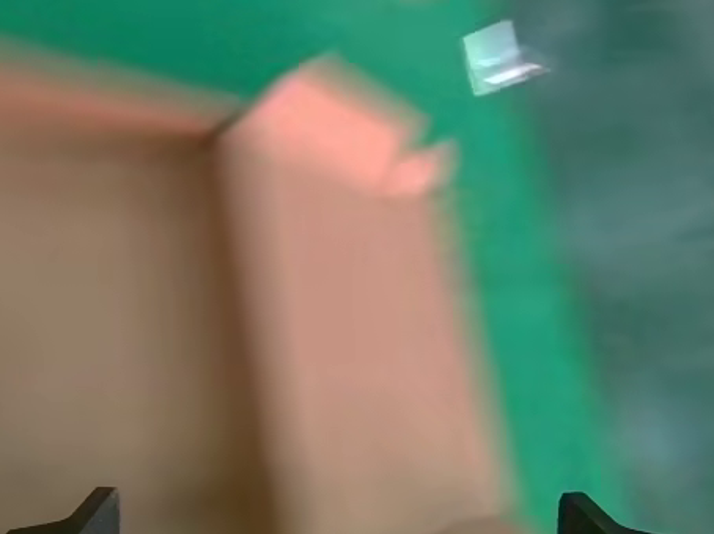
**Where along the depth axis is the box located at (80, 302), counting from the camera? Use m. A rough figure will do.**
Close to 0.28 meters.

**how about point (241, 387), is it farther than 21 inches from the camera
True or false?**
false

